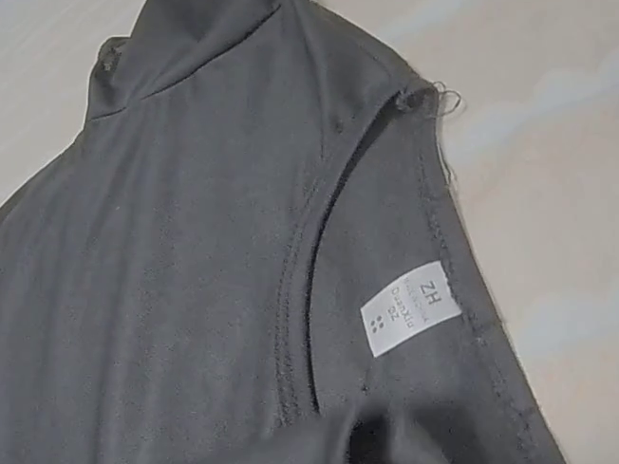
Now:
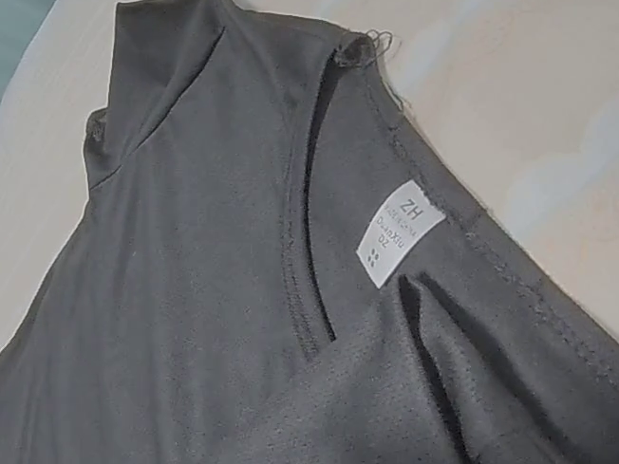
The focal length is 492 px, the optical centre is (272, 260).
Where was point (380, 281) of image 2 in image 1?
[377, 350]
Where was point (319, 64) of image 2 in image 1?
[377, 100]
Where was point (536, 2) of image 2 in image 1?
[614, 128]
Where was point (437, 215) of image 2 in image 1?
[453, 309]
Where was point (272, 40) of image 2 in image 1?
[332, 48]
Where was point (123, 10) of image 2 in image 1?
out of view
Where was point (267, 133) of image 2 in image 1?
[298, 143]
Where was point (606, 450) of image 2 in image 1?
out of view
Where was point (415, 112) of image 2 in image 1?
[459, 188]
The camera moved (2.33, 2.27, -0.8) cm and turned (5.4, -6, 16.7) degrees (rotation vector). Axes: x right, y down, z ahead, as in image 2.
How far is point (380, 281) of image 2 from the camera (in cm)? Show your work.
Same point in image 1: (377, 350)
Lens distortion: small
Corrected for the turn = (377, 350) rotated by (-5.4, 6, -16.7) degrees = (464, 358)
Disparity in x = 464 − 380 = 84 px
Pixels from centre = 464 − 272 = 192 px
Depth = (focal length × move right − pixels from centre × move ahead) ÷ disparity = (492 × 2.33 − 192 × (-0.8)) ÷ 84 = (1146.36 − (-153.6)) ÷ 84 = 1299.96 ÷ 84 = 15.5 cm
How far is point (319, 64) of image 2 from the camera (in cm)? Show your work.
Same point in image 1: (377, 100)
Lens distortion: too large to triangulate
Estimated depth ≈ 19.6 cm
